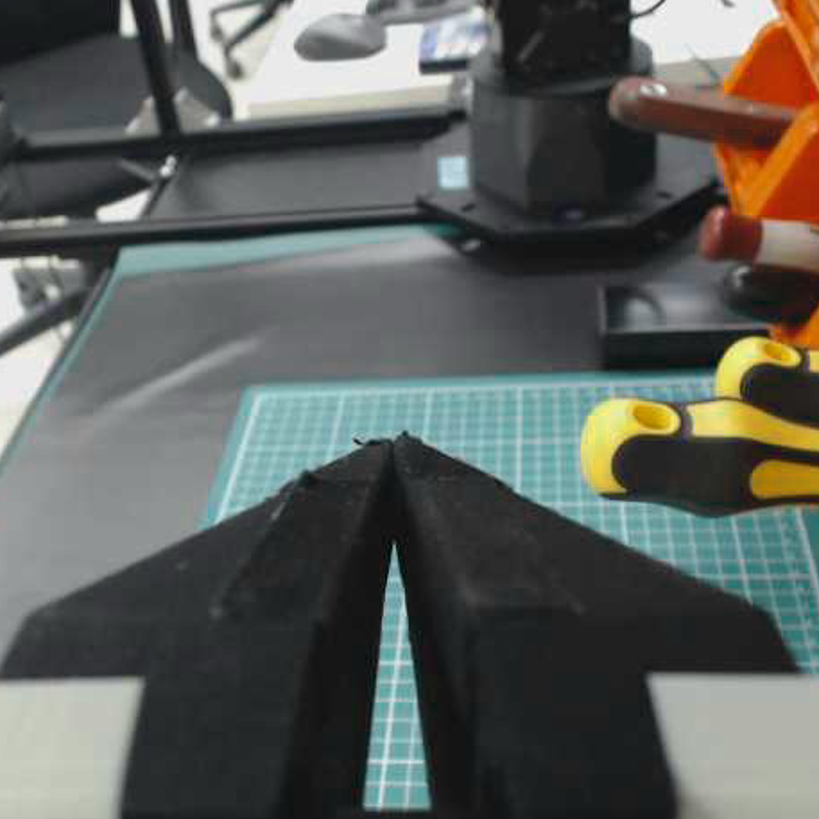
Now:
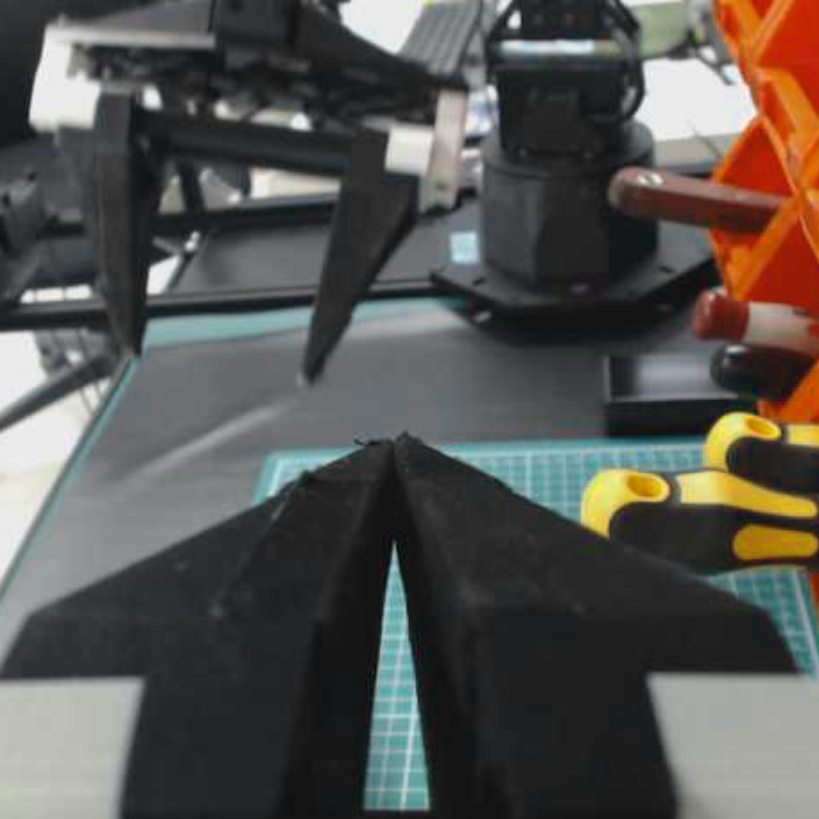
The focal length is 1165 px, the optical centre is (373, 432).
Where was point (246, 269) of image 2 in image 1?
[224, 195]
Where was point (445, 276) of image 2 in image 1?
[433, 203]
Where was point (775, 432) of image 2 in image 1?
[794, 359]
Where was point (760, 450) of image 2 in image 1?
[778, 378]
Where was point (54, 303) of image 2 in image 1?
[24, 231]
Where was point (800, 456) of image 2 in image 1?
out of view
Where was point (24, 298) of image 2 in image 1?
out of view
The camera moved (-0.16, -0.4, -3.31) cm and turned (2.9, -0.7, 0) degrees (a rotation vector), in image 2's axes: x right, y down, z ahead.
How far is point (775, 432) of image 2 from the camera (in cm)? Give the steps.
In image 1: (794, 359)
Lens distortion: small
Corrected for the turn = (794, 359) rotated by (-2.9, 0.7, 0) degrees = (809, 418)
Parallax in x = 809 - 775 = 34 px
Pixels from centre = 809 - 373 = 436 px
Depth = (focal length × move right - pixels from centre × move ahead) / parallax = (1165 × (-0.16) - 436 × (-3.31)) / 34 = (-186.4 - (-1443.16)) / 34 = 1256.76 / 34 = 37.0 cm
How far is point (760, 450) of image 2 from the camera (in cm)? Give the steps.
In image 1: (778, 378)
Lens distortion: small
Corrected for the turn = (778, 378) rotated by (-2.9, 0.7, 0) degrees = (794, 437)
Parallax in x = 794 - 760 = 34 px
Pixels from centre = 794 - 373 = 421 px
Depth = (focal length × move right - pixels from centre × move ahead) / parallax = (1165 × (-0.16) - 421 × (-3.31)) / 34 = (-186.4 - (-1393.51)) / 34 = 1207.11 / 34 = 35.5 cm
